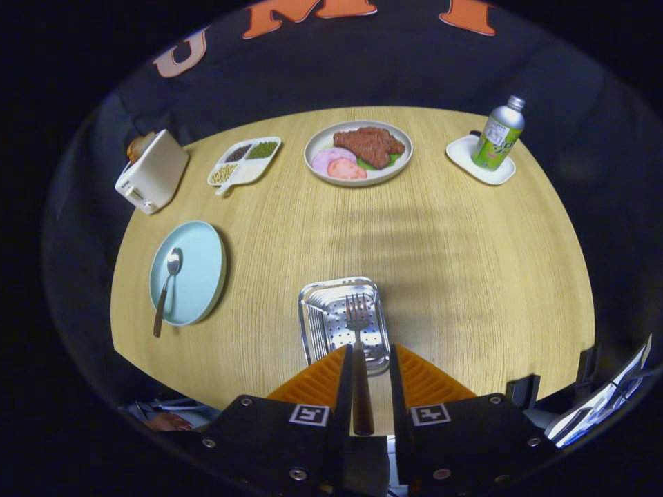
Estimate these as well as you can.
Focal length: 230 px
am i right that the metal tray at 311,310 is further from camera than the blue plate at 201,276 Nope.
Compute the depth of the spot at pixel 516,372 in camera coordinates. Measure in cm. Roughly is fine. 20 centimetres.
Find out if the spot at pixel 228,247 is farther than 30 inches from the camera Nope.
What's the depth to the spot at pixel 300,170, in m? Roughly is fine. 0.43 metres.
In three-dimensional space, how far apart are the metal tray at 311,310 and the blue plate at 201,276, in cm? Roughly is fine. 22 centimetres.
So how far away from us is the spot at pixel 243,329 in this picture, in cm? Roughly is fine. 31 centimetres.
